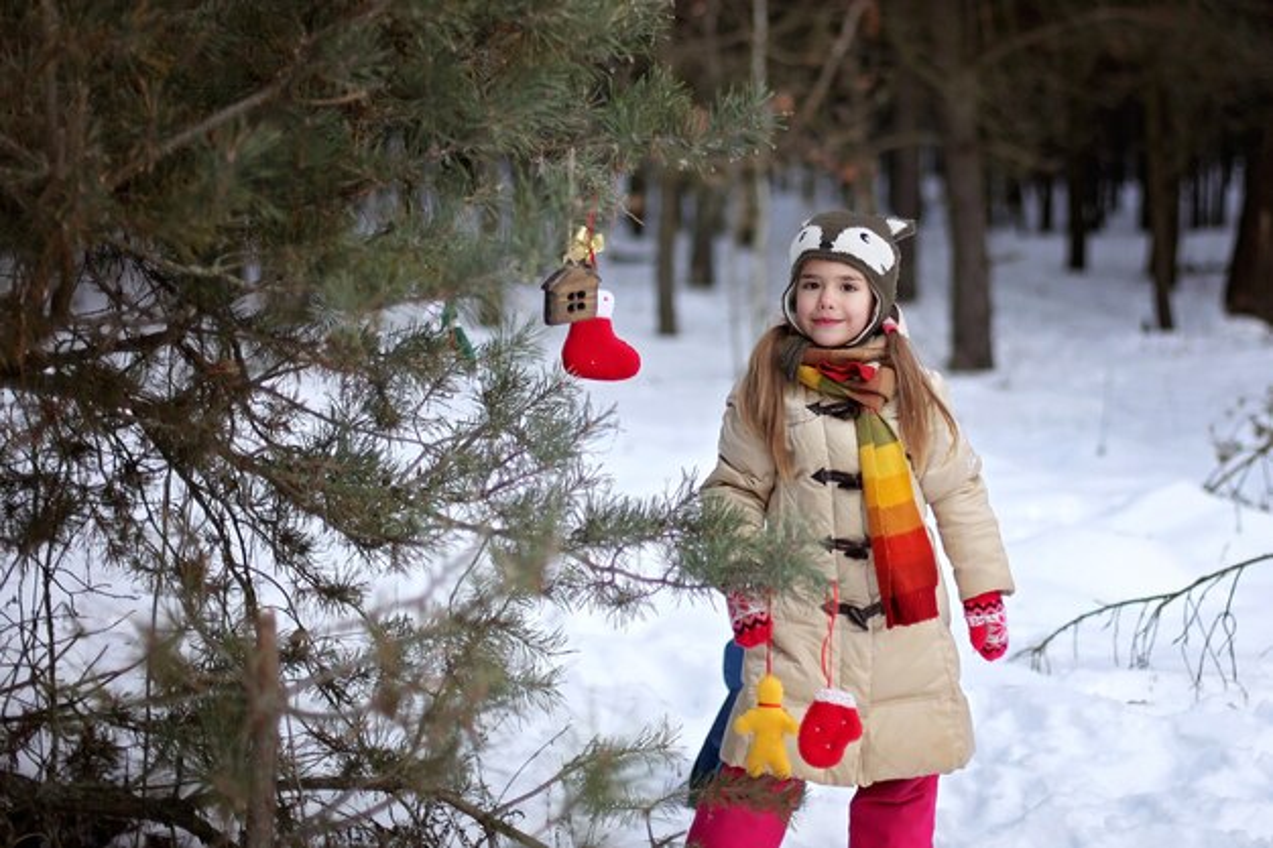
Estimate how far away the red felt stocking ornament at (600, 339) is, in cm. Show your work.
Edges: (601, 289), (601, 381)
Actual span: about 16.9 cm
Apparent span = 381 - 289 = 92 px
Focal length: about 1520 px
Depth = focal length * actual span / apparent span = 1520 * 16.9 / 92 = 279.2 cm
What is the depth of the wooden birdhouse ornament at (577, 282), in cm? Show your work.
Edges: (578, 226), (569, 324)
Actual span: about 17.0 cm
Apparent span = sqrt((578 - 569)^2 + (324 - 226)^2) = 98 px
Depth = focal length * actual span / apparent span = 1520 * 17.0 / 98 = 263.7 cm
